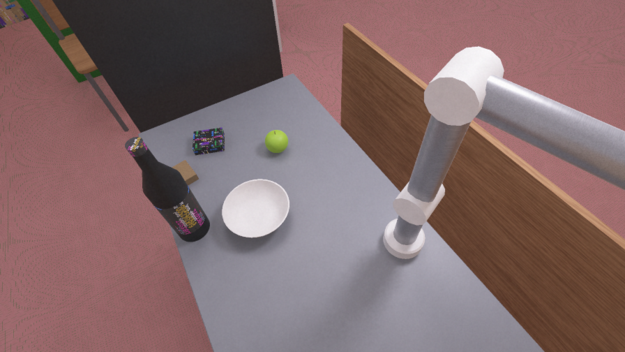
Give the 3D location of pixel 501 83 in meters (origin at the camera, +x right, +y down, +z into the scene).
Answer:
(0.210, -0.103, 0.368)

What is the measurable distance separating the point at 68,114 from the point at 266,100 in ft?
6.19

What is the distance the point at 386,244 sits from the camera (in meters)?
0.73

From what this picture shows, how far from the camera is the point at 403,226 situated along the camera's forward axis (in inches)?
25.80

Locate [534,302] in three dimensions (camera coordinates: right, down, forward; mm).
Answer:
(591, 335, 879)

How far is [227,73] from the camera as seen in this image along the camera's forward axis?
115.3 cm

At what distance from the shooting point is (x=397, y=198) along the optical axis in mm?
585

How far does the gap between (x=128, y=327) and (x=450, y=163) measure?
1.47 m

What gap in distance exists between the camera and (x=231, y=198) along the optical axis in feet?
2.63

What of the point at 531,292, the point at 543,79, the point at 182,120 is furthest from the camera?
the point at 543,79

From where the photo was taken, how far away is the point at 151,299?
56.93 inches

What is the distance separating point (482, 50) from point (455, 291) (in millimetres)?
490

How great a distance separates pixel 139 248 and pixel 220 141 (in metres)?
0.99

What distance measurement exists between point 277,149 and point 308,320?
43.6 cm

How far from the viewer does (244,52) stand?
3.700ft

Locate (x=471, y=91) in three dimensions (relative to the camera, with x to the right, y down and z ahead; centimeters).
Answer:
(17.3, -9.1, 35.9)

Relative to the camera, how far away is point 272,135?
88.8 centimetres

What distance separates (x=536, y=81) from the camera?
217.0 centimetres

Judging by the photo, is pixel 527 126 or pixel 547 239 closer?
pixel 527 126

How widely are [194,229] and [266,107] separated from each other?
46.4cm

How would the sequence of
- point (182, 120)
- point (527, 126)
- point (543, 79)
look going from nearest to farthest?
point (527, 126) < point (182, 120) < point (543, 79)

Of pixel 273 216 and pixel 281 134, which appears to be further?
pixel 281 134
